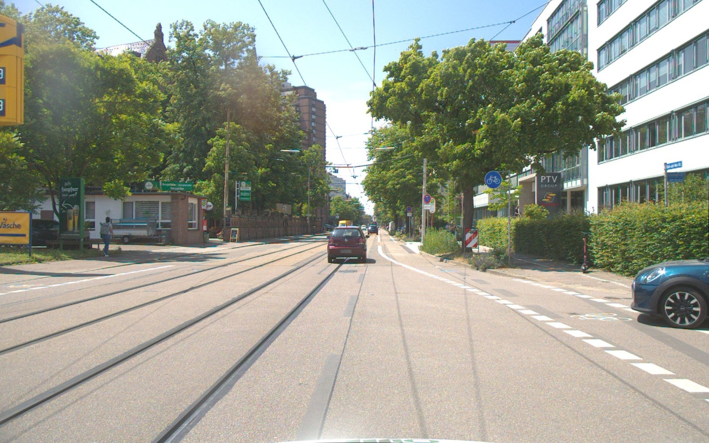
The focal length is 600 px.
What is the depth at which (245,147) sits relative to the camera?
2229 inches

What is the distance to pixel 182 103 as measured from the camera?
63.2 metres

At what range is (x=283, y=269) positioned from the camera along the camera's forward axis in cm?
2174

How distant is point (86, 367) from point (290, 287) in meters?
9.04

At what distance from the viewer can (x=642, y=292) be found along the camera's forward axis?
30.5 feet

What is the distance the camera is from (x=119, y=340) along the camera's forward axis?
26.4ft

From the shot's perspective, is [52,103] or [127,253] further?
[127,253]

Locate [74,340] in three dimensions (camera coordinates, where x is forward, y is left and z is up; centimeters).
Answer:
(811, 389, -159)

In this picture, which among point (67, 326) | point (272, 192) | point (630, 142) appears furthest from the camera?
point (272, 192)

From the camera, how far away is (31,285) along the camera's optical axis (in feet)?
53.2

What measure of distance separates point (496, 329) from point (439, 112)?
20998mm

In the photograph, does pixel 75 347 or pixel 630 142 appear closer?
pixel 75 347

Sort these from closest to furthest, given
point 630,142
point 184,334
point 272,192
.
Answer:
point 184,334 → point 630,142 → point 272,192

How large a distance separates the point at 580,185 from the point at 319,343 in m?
40.4

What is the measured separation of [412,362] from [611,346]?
9.06 feet

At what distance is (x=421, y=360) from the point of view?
22.2 ft

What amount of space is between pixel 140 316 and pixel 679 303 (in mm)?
8678

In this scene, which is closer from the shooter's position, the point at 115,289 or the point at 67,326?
the point at 67,326

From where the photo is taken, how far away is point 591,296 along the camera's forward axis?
12.9 meters

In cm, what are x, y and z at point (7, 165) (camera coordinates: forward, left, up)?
(2485, 1469, 209)

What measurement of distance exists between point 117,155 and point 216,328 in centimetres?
2643

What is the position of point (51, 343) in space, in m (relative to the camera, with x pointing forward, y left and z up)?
(7.78, 4.03, -1.57)

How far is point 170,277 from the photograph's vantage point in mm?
18571
